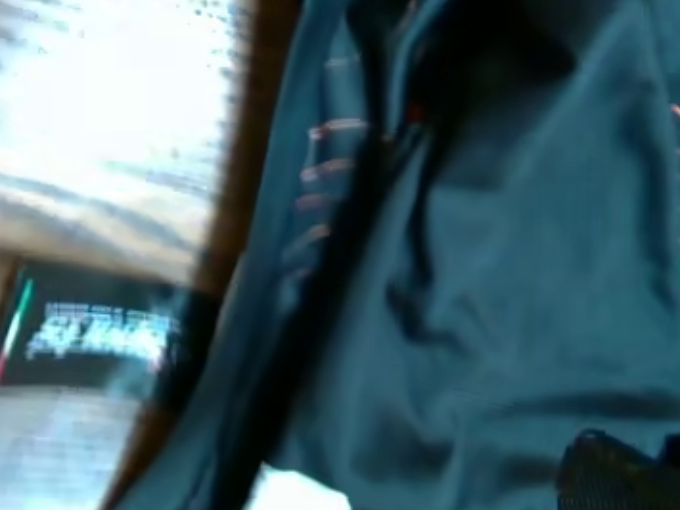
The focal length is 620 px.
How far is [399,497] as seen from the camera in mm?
179

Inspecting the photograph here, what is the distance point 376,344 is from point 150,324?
5.7 cm

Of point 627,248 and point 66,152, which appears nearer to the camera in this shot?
point 66,152

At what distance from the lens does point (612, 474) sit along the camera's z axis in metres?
0.09

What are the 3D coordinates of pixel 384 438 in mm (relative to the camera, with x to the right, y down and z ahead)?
(11, 49, 172)

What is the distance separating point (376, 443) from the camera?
17.0cm

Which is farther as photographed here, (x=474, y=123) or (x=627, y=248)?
(x=627, y=248)

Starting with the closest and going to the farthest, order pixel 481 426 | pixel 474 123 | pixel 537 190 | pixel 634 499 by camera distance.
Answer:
pixel 634 499
pixel 474 123
pixel 537 190
pixel 481 426

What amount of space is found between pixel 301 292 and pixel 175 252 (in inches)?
1.32

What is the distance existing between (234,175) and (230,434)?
0.07 m

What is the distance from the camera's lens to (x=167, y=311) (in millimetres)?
143

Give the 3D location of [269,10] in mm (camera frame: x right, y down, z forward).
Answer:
(-16, -54, 135)

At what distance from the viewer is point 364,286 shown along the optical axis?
0.505 ft

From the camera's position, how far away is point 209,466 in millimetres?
154

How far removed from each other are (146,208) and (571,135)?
109 millimetres

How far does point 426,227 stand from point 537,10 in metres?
0.05

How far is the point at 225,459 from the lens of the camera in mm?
157

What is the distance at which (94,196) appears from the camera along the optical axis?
0.13 m

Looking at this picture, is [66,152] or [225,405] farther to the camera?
[225,405]

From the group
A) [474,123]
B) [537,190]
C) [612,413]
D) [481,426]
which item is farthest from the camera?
[612,413]

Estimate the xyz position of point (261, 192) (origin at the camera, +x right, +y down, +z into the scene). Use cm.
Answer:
(-1.8, -1.4, 14.0)

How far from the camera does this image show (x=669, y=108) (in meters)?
0.17

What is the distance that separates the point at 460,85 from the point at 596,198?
0.207ft
